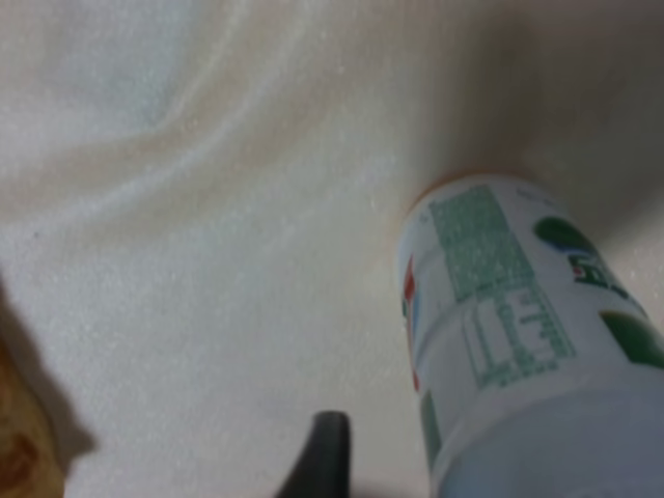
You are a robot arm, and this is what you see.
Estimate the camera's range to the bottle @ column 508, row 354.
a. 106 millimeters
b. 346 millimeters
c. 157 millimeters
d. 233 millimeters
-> a. 106 millimeters
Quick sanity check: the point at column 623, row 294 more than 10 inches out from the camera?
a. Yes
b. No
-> b. No
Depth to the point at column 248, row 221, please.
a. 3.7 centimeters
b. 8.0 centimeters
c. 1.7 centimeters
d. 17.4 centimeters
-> d. 17.4 centimeters
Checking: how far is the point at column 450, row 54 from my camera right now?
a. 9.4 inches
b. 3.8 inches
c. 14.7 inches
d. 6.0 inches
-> d. 6.0 inches
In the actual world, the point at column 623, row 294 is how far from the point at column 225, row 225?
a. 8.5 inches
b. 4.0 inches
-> b. 4.0 inches
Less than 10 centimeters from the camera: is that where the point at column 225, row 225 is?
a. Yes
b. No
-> b. No
